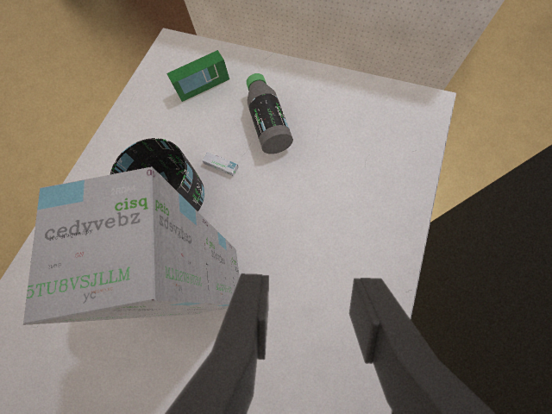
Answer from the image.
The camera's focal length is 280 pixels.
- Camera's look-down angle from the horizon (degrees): 70 deg
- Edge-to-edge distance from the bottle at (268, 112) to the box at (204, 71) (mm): 46mm
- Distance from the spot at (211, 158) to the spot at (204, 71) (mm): 142mm
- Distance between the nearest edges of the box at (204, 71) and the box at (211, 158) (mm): 115mm
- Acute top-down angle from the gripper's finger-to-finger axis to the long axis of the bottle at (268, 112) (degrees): 71 deg
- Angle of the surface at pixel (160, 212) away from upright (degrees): 0 deg
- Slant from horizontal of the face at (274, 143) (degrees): 90 deg
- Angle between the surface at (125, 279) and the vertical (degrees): 90 deg
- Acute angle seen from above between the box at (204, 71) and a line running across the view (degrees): 28 deg
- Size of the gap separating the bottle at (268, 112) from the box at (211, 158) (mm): 42mm
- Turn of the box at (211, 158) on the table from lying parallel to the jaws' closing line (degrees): 24 deg
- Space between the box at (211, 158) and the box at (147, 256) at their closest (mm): 108mm
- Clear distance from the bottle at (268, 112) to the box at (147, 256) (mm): 143mm
